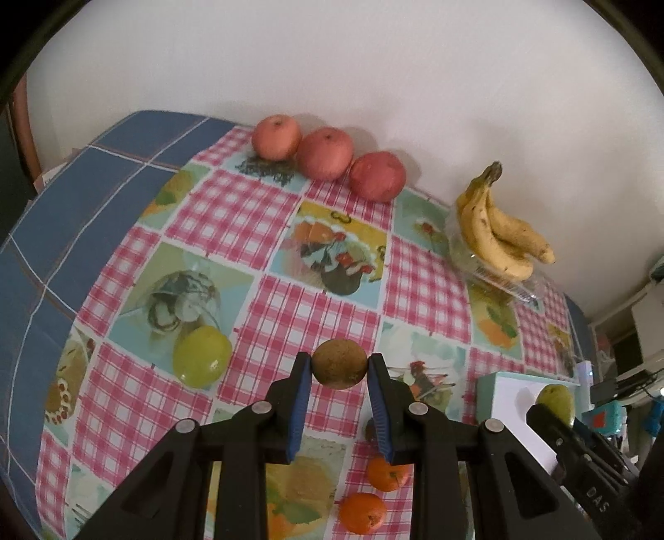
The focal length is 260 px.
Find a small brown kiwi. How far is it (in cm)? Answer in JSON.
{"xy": [340, 362], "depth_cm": 11.0}
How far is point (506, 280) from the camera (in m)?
0.272
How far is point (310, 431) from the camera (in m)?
0.179
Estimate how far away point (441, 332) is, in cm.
25.6
